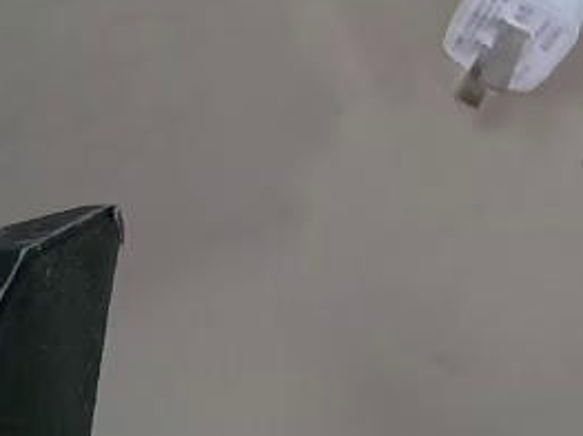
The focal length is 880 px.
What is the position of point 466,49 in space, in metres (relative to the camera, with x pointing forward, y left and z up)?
(0.185, -0.038, 0.036)

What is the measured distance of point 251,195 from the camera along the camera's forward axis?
18.4 centimetres

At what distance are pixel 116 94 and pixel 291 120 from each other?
0.125ft

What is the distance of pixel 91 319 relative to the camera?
9.5 centimetres

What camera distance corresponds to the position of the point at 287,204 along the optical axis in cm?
18.4

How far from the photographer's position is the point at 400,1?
20.1 cm

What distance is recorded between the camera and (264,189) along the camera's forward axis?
18.5 centimetres

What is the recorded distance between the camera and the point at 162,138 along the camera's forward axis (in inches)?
7.34

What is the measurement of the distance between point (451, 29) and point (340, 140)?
0.110 ft

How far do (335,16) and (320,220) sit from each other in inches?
1.93

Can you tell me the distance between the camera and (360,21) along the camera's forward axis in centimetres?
19.8

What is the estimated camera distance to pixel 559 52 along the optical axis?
0.18 metres

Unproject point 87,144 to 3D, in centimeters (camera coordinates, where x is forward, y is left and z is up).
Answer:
(18.4, 4.2, 1.5)

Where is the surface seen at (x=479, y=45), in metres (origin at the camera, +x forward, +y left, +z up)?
(0.182, -0.040, 0.037)

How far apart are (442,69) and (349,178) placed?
0.04m

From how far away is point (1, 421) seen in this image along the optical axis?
0.07 metres
